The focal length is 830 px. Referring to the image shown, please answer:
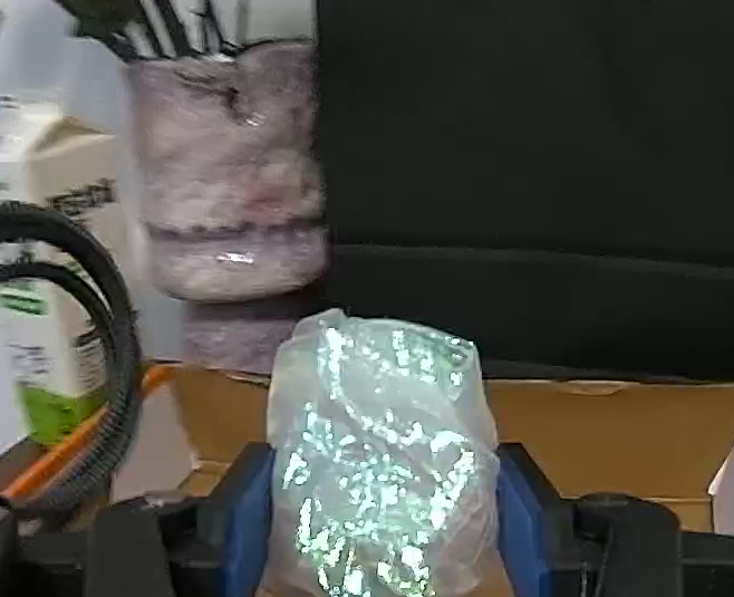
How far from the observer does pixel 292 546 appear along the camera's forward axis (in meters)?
0.12

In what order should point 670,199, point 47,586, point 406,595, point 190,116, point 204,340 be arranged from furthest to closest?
point 204,340 → point 190,116 → point 670,199 → point 406,595 → point 47,586

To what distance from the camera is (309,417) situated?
0.14 m

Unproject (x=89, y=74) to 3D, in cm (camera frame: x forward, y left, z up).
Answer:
(63.7, 22.8, 18.2)

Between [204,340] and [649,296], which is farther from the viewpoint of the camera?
[204,340]

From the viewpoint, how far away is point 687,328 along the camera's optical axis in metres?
0.40

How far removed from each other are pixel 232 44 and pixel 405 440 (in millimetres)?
373

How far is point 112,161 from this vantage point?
0.49m

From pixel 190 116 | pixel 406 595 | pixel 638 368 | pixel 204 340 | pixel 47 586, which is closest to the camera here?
pixel 47 586

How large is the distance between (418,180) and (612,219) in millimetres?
105

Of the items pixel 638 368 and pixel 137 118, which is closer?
pixel 638 368

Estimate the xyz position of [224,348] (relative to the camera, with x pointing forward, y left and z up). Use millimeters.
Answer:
(522, 90, -32)

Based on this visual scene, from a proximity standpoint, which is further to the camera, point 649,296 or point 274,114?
point 274,114

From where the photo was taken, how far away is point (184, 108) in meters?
0.46

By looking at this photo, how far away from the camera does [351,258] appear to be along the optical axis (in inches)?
18.36

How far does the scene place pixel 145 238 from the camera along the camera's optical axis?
0.52 meters

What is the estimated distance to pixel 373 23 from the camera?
0.42m

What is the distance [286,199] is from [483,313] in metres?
0.13

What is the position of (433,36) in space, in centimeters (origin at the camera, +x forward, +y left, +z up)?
(41.4, -3.4, 13.6)

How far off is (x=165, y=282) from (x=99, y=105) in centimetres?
22.5

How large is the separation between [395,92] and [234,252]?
0.14m

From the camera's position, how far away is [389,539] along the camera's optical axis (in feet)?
0.40

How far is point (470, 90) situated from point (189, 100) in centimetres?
16.0
